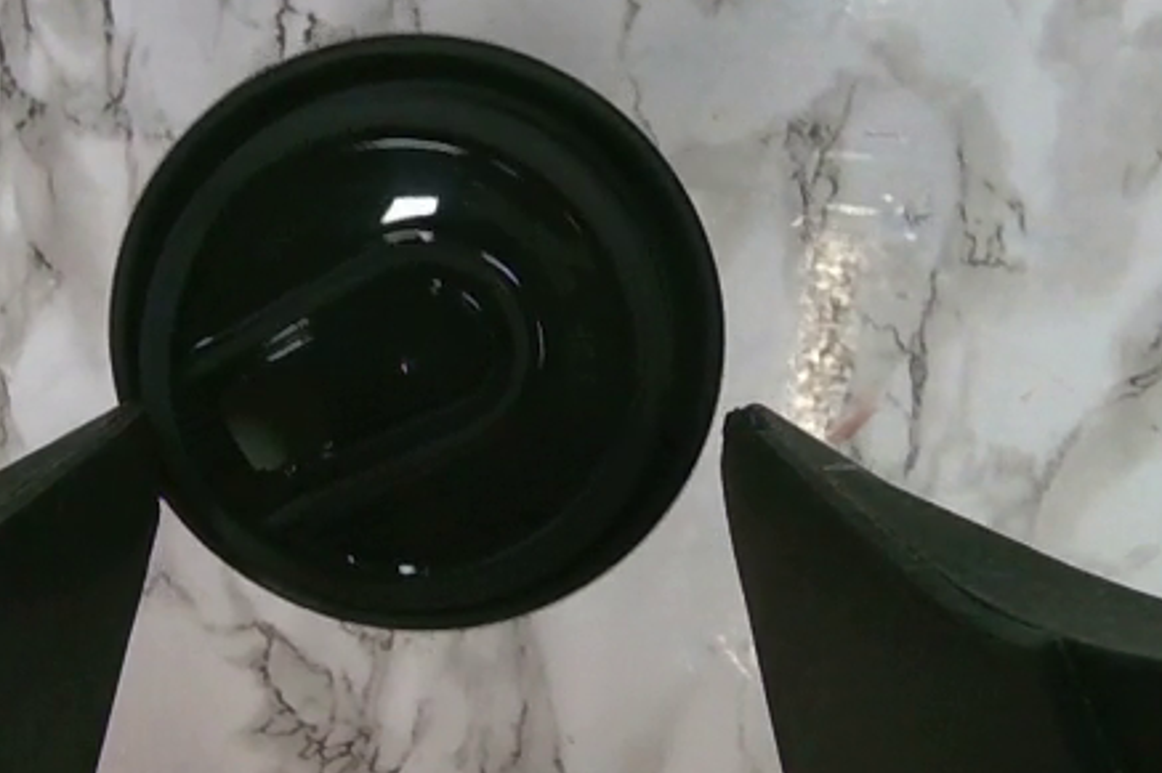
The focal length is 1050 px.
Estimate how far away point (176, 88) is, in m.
0.240
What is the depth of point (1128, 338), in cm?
23.6
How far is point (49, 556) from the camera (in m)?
0.110
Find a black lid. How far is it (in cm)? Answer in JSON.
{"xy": [416, 296], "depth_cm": 14.0}
